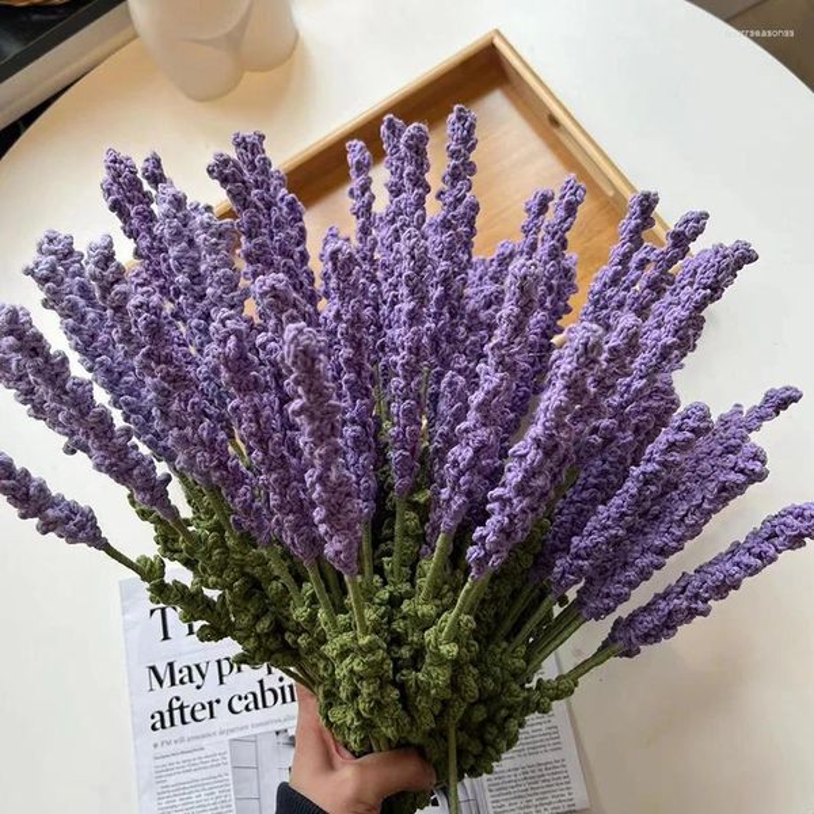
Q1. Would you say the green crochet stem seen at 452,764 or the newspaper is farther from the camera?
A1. I think the newspaper.

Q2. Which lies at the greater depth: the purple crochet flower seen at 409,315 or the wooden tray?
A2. The wooden tray is farther.

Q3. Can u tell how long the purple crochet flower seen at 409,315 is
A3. 18 centimetres.

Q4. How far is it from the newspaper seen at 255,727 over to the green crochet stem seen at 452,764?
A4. Roughly 23 centimetres in a straight line.

